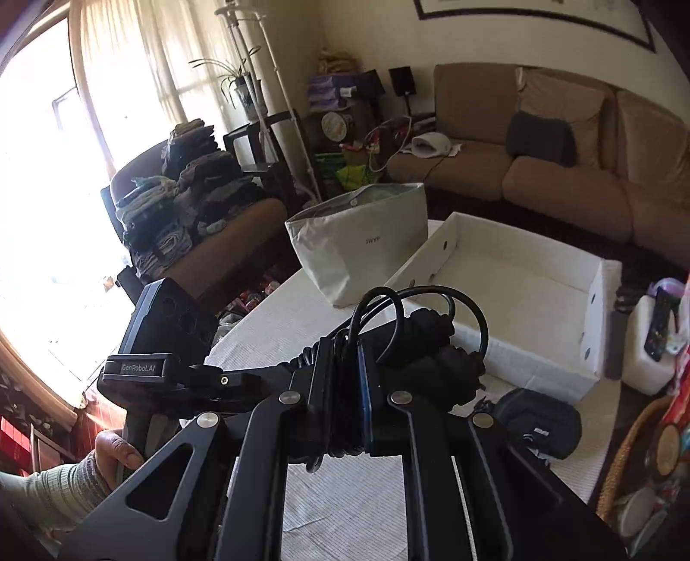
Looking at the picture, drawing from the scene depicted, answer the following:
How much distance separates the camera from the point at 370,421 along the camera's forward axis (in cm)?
7.2

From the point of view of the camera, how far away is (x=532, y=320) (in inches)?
17.24

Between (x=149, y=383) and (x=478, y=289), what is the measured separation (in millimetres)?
592

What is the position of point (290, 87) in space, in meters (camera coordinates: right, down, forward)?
(-0.391, -1.445, 1.617)

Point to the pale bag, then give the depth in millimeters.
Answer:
(367, 246), 537 millimeters

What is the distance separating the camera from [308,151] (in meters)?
1.47

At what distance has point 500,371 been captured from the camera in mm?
359

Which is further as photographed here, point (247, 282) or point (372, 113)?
point (372, 113)

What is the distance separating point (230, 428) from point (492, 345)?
0.37 meters

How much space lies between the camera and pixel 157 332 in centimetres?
16.2

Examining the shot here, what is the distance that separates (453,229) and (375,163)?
1.00m

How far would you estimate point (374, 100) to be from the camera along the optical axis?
1.73 m

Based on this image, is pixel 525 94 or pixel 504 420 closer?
pixel 504 420

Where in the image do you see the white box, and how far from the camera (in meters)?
(518,302), 0.481 meters

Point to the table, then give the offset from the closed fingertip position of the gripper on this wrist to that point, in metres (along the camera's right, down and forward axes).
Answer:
[268, 319], offset (-0.186, 0.067, 0.513)

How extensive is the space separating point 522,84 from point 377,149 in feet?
3.11

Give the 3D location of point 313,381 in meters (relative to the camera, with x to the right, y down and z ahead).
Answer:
(-0.010, 0.037, 0.092)

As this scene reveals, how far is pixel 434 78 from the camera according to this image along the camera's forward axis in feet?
4.26

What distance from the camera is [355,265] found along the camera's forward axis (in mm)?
552

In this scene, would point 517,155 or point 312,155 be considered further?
point 312,155
